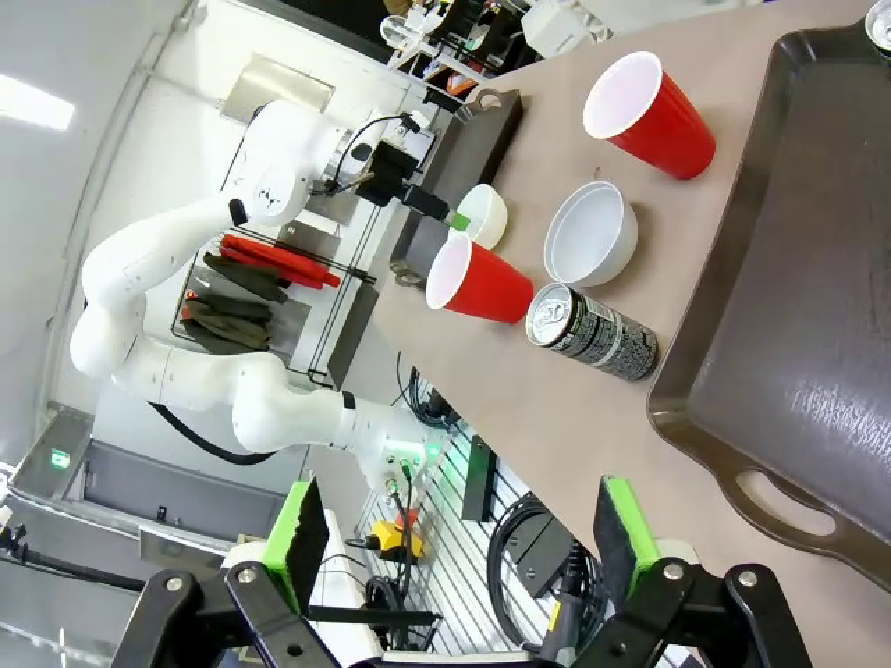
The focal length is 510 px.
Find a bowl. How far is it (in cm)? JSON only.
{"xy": [592, 233], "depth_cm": 52.9}
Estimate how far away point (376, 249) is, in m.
4.41
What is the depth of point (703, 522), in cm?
32.8
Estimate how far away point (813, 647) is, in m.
0.21
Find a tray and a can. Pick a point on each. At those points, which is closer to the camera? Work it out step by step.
Tray: at (771, 386), depth ≈ 31.0 cm
Can: at (579, 327), depth ≈ 37.0 cm
Compare the depths: 31.0 < 37.0
Closer: tray
